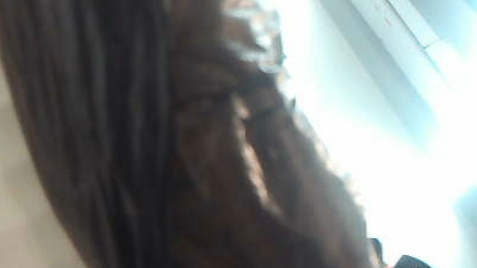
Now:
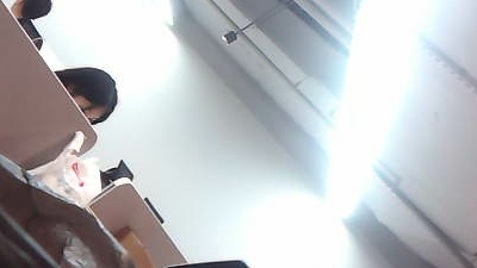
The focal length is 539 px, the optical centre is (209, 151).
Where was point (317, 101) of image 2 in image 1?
[445, 68]
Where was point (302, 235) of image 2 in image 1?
[399, 205]
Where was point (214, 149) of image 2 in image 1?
[321, 103]
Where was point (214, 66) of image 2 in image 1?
[336, 16]
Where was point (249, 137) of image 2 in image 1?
[361, 96]
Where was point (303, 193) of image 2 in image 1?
[408, 163]
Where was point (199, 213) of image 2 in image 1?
hidden
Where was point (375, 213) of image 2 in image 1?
out of view
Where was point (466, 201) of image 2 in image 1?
out of view
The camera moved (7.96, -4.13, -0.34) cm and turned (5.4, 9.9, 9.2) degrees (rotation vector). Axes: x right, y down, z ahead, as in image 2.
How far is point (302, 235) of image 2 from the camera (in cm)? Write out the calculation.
In image 1: (399, 205)
Lens distortion: small
Corrected for the turn = (399, 205) rotated by (-5.4, -9.9, -9.2) degrees = (311, 230)
Disparity in x = 311 − 302 = 9 px, too small to triangulate
Estimated depth ≈ 521.1 cm
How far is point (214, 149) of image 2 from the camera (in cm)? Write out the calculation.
In image 1: (321, 103)
Lens distortion: small
Corrected for the turn = (321, 103) rotated by (-5.4, -9.9, -9.2) degrees = (221, 145)
Disparity in x = 221 − 214 = 7 px, too small to triangulate
Estimated depth ≈ 567.0 cm
